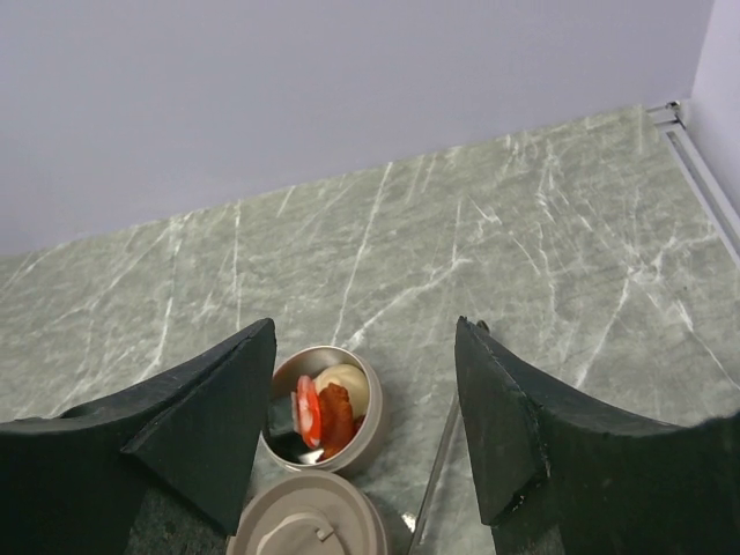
how far sideways is the beige round lid @ 312,513 from the tool tip
No need to be exact.

That's 43 millimetres to the left.

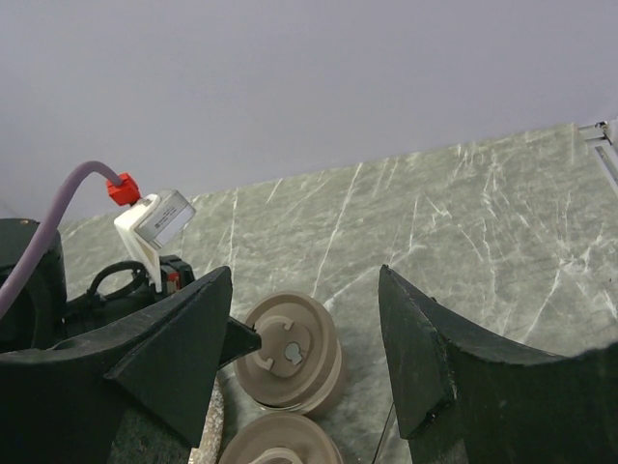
how far sideways is the beige round lid @ 282,374 from the tool tip
No need to be exact.

That's 29 millimetres to the left.

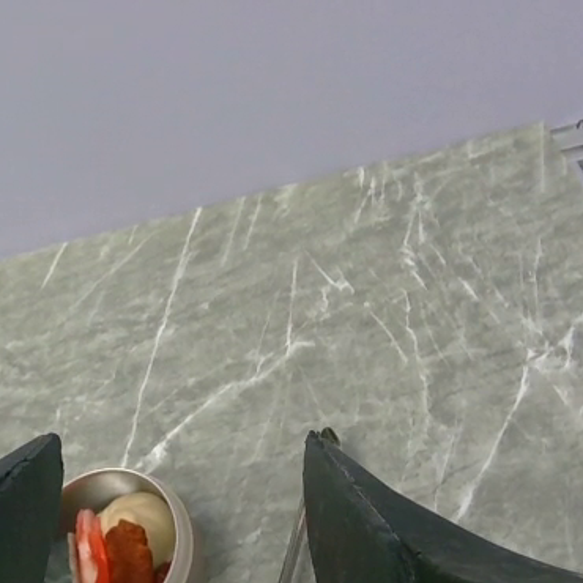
how far sideways is the food @ 120,544 from the tool tip
No need to be exact.

That's 45 millimetres to the left.

